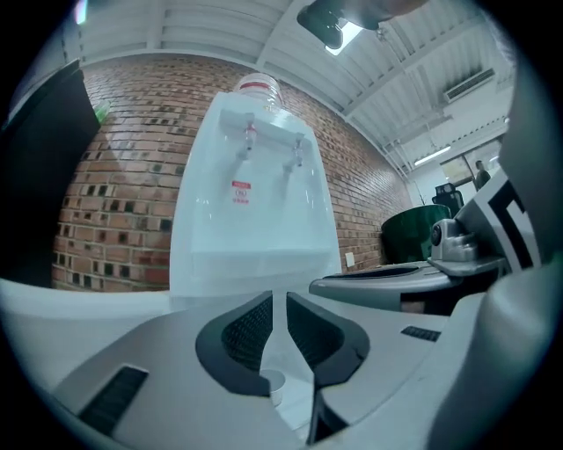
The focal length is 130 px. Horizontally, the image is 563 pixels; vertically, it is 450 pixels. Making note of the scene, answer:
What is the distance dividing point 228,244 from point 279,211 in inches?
4.45

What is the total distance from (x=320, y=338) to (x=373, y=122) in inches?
138.77

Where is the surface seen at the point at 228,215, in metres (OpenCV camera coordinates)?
(-0.085, -0.011, 0.202)

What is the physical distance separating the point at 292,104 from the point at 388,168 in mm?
2615

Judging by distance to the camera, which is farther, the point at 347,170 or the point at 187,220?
the point at 347,170

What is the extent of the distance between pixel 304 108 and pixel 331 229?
4.944 feet

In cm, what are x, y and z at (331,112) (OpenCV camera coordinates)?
(69.8, -157.5, 151.8)

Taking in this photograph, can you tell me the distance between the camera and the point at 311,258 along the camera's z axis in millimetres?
215

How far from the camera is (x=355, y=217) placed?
1012 mm

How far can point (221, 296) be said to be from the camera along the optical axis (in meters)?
0.140

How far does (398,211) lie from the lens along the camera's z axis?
6.215 ft

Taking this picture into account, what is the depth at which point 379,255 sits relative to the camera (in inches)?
42.95

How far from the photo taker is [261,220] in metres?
0.230

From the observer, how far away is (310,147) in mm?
328

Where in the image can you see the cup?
(274,385)

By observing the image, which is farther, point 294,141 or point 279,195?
point 294,141

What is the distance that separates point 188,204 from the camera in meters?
0.152

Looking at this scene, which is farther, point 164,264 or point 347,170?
point 347,170
